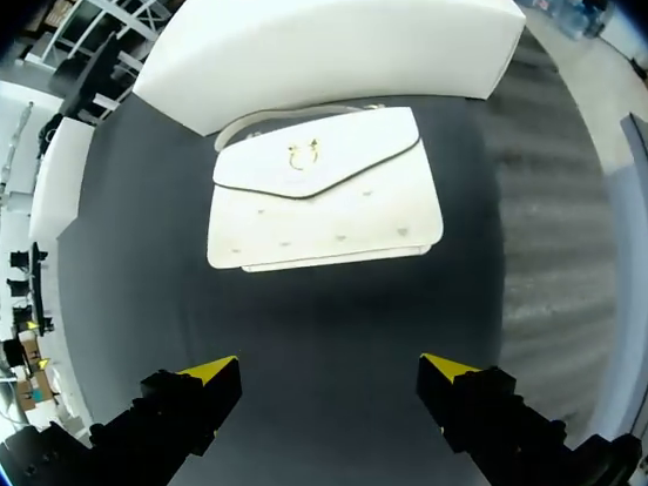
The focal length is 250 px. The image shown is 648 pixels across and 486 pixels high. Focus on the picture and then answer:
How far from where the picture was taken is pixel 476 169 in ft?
0.709

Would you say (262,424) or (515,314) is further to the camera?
(262,424)

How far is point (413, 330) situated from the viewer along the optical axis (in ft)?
0.714

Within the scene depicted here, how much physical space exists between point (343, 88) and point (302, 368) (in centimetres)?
31.3

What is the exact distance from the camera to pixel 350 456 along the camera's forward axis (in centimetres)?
21.5

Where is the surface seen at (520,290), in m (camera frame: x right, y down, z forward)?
(0.201, 0.043, 0.192)

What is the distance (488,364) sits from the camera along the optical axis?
0.191m

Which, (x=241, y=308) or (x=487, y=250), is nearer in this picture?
(x=487, y=250)

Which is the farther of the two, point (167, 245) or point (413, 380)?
point (167, 245)

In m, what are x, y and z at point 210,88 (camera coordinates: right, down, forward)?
(-0.123, -0.173, 0.214)

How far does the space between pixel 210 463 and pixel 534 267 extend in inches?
21.70

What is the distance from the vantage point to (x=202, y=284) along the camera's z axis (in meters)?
0.285

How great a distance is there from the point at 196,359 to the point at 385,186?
1.032ft

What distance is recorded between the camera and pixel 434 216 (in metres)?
0.166

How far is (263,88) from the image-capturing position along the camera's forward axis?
234 mm

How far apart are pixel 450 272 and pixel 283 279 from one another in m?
0.169

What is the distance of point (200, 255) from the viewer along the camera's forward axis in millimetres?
290

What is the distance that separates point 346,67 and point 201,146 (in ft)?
0.740

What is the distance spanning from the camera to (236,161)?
21.9 centimetres

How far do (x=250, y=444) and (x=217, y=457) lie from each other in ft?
0.323

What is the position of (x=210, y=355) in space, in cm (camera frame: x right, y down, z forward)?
(-14.8, 14.2, 27.4)

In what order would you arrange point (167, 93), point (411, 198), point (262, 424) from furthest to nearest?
point (262, 424)
point (167, 93)
point (411, 198)

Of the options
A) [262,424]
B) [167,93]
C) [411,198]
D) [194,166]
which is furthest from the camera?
[194,166]
